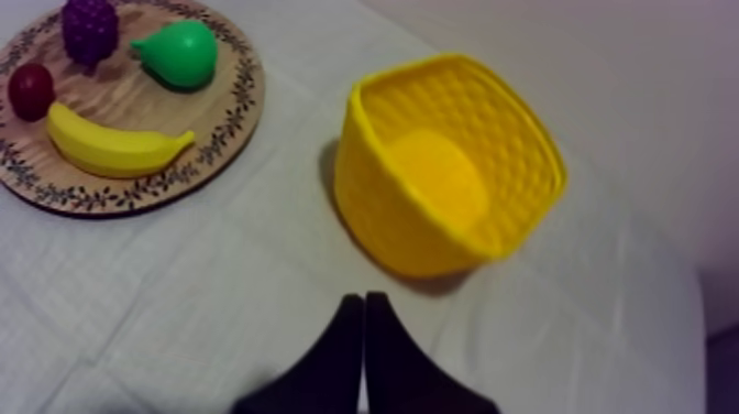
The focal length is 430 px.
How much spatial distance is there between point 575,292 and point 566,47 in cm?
32.7

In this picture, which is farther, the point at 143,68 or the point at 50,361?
the point at 143,68

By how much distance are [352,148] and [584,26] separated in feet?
1.290

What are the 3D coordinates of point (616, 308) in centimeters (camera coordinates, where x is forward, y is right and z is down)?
(49.7, 31.2, 13.3)

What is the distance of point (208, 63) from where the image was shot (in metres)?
0.357

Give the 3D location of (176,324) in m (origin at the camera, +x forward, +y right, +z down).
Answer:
(0.278, -0.149, 0.084)

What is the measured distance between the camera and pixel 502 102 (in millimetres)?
434

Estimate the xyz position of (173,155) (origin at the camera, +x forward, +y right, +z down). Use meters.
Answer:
(0.315, -0.169, -0.043)

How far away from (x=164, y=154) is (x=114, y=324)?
0.136 meters

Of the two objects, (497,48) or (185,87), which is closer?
(185,87)

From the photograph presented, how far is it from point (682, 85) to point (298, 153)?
0.526 meters

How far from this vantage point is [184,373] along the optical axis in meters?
0.263

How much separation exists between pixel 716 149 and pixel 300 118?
0.607 meters

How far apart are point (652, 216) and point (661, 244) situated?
5.3 cm

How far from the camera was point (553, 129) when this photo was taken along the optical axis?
612 millimetres

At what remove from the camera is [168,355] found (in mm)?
265

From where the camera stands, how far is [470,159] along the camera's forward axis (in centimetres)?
48.6

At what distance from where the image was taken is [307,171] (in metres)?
0.394

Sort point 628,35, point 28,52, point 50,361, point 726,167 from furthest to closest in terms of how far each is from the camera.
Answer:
1. point 726,167
2. point 628,35
3. point 28,52
4. point 50,361

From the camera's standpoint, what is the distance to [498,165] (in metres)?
0.469

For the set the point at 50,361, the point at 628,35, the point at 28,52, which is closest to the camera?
the point at 50,361

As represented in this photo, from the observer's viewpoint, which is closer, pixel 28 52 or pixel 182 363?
pixel 182 363

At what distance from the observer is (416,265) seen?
349mm
